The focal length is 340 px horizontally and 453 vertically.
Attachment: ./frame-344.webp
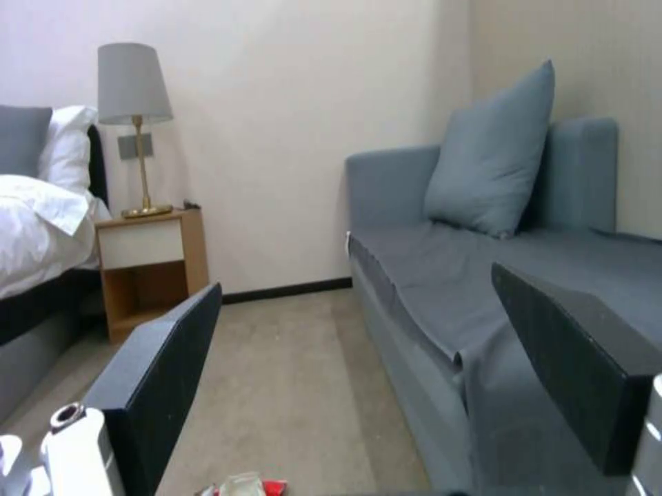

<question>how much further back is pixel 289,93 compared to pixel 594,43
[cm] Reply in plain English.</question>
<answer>73 centimetres more distance.</answer>
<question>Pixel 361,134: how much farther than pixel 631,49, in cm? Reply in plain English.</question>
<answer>Pixel 361,134 is farther by 91 centimetres.</answer>
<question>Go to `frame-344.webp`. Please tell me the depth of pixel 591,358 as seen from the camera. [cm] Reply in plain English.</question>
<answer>It's 8 centimetres away.</answer>
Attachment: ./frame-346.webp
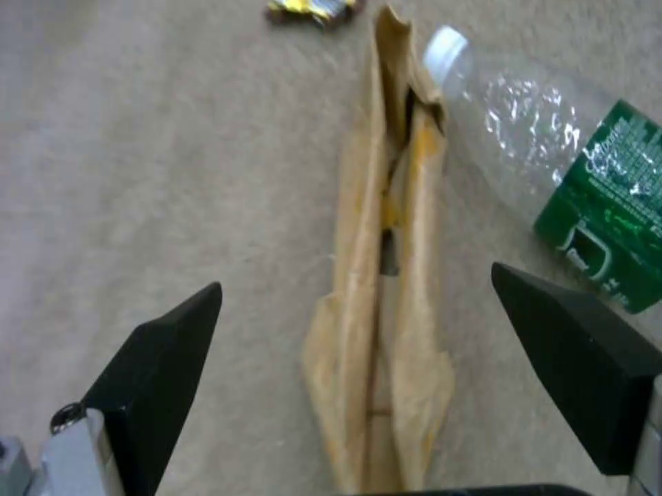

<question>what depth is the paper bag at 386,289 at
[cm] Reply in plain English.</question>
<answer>The depth is 18 centimetres.</answer>
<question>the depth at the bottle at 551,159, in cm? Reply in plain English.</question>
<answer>Looks like 17 centimetres.</answer>
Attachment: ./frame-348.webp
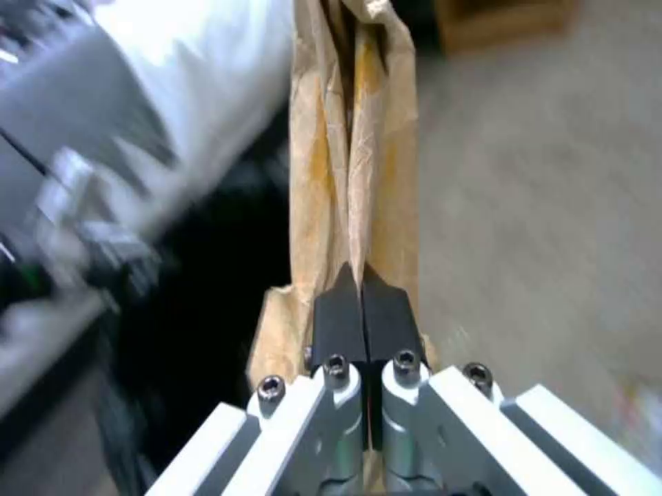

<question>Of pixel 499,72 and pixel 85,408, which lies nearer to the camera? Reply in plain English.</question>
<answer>It's pixel 85,408.</answer>
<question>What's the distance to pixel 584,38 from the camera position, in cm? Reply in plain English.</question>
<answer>97 centimetres.</answer>
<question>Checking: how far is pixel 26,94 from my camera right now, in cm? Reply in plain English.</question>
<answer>51 centimetres or so.</answer>
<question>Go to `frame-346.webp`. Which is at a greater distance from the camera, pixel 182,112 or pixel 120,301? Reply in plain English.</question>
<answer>Pixel 182,112 is deeper.</answer>
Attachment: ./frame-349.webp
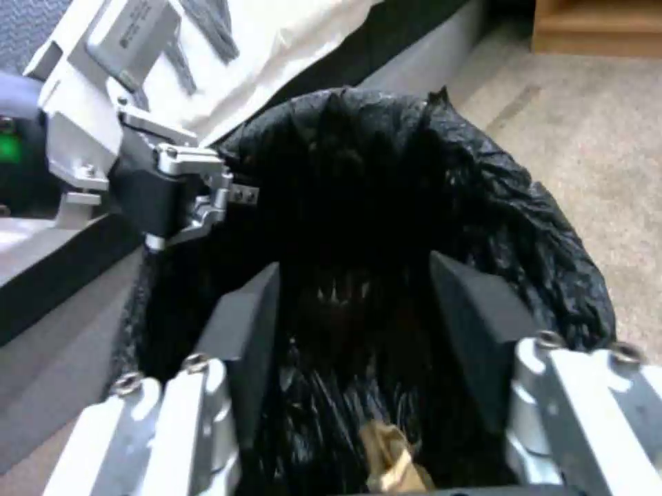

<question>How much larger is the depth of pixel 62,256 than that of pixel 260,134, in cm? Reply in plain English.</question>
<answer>Approximately 23 centimetres.</answer>
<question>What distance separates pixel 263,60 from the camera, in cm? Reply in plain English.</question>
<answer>Looks like 52 centimetres.</answer>
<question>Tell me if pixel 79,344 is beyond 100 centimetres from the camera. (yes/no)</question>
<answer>No</answer>
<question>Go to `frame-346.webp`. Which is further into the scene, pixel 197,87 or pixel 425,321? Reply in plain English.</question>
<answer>Farther: pixel 197,87</answer>
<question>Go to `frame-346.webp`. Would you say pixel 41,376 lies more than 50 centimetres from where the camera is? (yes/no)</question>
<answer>No</answer>
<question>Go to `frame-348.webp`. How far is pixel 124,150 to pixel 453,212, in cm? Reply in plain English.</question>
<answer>Roughly 67 centimetres.</answer>
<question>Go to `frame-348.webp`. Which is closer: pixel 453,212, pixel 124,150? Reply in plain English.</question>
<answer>Pixel 124,150 is nearer the lens.</answer>
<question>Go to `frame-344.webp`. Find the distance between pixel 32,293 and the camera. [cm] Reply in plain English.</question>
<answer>Close to 125 centimetres.</answer>
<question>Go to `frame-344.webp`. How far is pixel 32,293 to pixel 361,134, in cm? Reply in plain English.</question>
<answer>That's roughly 158 centimetres.</answer>
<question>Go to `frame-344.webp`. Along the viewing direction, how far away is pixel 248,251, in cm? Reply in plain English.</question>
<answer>Maybe 195 centimetres.</answer>
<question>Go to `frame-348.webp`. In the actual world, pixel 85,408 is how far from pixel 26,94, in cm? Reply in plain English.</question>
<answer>Best guess: 44 centimetres.</answer>
